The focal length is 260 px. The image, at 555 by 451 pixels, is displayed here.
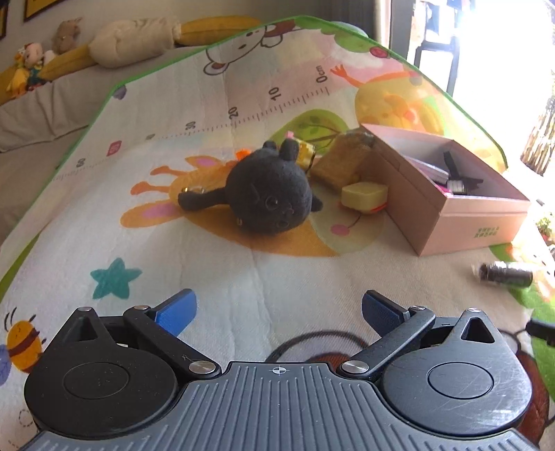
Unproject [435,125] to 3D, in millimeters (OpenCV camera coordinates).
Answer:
(316, -207, 423)

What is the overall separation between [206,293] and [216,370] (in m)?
0.12

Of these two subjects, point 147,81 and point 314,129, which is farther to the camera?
point 147,81

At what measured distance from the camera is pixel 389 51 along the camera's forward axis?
1.428 ft

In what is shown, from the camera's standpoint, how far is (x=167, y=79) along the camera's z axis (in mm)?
557

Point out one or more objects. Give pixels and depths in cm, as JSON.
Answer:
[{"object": "mat", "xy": [242, 277], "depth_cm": 19.7}]

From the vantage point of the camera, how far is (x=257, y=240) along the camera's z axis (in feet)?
0.76

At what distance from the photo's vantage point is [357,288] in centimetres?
19.5

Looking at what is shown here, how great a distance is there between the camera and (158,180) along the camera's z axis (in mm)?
297

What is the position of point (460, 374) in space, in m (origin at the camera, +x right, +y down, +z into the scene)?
(0.048, 0.038, 0.048)

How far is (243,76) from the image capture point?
1.688 feet

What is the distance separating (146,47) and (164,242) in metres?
0.95

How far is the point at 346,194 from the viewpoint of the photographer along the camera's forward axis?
26.0 cm

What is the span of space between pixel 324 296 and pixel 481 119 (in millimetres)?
2840

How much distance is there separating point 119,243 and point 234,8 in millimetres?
1228

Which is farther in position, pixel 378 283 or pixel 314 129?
pixel 314 129

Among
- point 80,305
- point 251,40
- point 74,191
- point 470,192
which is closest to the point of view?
point 80,305

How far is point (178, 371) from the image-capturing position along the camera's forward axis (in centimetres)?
6.1
